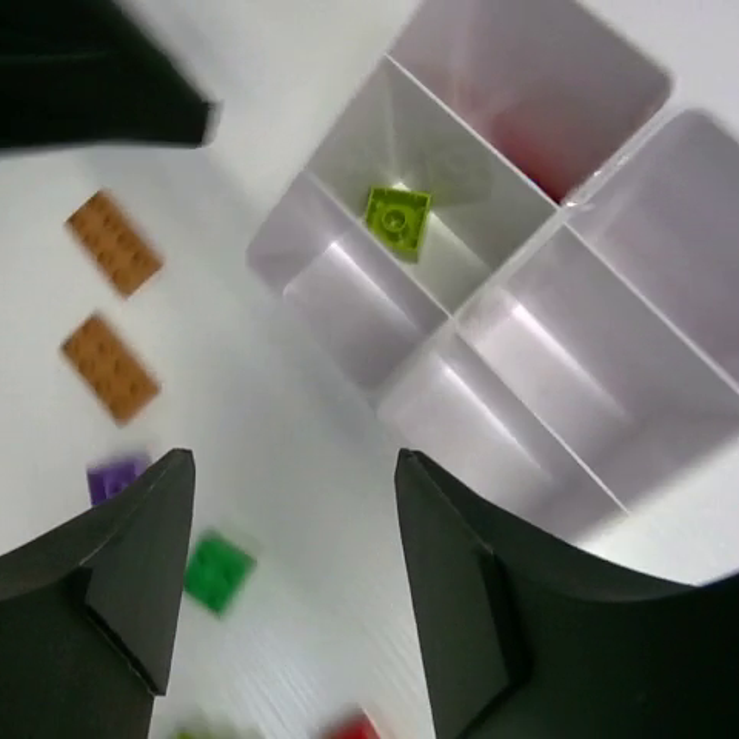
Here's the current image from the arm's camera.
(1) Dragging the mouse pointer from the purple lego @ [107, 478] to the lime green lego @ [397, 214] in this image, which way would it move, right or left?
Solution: right
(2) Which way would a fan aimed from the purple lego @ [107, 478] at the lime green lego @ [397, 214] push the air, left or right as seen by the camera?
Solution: right
